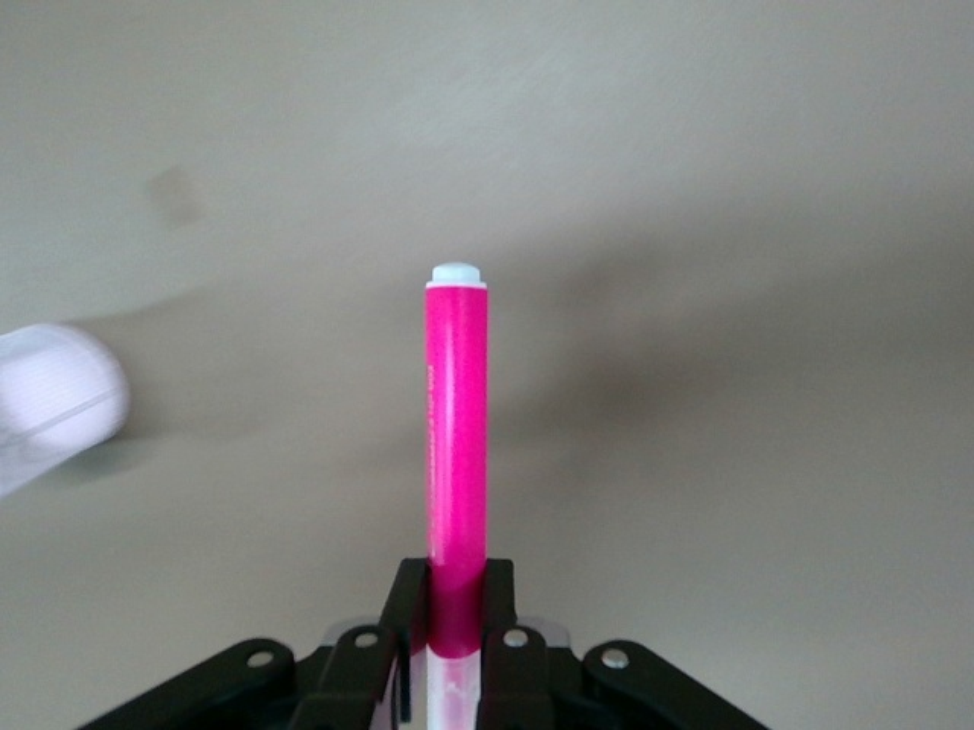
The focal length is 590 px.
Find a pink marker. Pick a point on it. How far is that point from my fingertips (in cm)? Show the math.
Where the fingertips would meet: at (454, 594), depth ≈ 16.4 cm
Pink marker: at (454, 292), depth ≈ 14.1 cm
Forward = object depth - fingertip depth = 14.1 - 16.4 = -2.3 cm
Right of the fingertips ≈ 0.1 cm
Down from the fingertips ≈ -8.1 cm
Total distance = √(forward² + right² + down²) = √((-2.3)² + 0.1² + (-8.1)²) = 8.4 cm
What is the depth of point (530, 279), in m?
0.31
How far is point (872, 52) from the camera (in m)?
0.27
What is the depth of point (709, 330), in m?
0.31
